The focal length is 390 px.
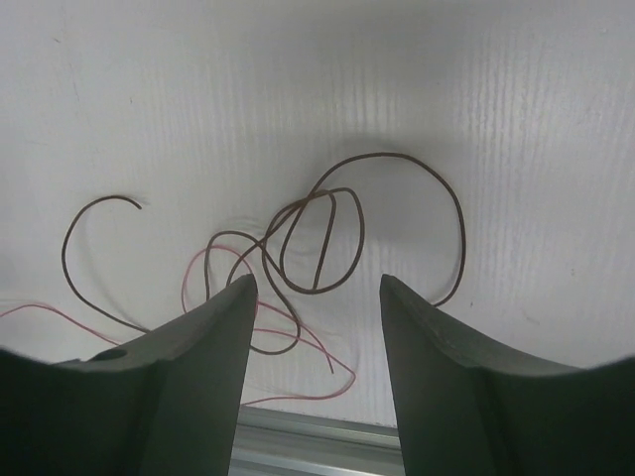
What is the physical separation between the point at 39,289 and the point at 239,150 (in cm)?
18.9

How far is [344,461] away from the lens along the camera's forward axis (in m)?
0.255

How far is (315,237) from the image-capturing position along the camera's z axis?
0.207m

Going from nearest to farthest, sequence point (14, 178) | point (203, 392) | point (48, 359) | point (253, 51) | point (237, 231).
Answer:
point (203, 392) → point (253, 51) → point (237, 231) → point (14, 178) → point (48, 359)

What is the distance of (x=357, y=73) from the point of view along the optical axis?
0.179 meters

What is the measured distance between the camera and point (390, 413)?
23.5 centimetres

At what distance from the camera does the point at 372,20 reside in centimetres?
17.1

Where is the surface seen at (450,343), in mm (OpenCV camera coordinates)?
(27, 22, 82)

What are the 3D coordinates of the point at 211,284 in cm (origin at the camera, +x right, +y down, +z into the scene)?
(-6.8, 2.7, 23.3)

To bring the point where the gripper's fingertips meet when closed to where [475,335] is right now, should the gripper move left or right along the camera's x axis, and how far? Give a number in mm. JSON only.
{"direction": "right", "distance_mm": 36}

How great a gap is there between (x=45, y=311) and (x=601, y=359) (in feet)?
1.148

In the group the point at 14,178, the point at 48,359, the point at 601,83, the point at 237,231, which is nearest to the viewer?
the point at 601,83

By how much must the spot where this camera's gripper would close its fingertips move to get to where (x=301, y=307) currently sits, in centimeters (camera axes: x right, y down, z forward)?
(-1.2, 2.2, 7.4)

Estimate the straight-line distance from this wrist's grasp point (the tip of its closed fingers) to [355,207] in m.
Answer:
0.060

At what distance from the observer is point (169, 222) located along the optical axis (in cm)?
22.6

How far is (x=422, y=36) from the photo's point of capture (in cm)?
16.9

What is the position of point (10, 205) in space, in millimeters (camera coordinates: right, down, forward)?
(-208, -21, 250)

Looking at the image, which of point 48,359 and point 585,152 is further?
point 48,359

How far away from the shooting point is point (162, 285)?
242 millimetres

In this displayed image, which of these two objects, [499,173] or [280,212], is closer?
[499,173]

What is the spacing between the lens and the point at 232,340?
10.9 cm

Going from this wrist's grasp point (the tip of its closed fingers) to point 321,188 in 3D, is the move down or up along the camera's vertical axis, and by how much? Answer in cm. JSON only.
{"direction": "up", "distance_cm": 4.3}

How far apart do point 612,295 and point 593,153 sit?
6.8cm

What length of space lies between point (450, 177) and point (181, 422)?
0.155 meters

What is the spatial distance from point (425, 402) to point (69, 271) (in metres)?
0.257

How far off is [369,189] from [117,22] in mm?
157

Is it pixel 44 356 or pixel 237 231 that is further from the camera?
pixel 44 356
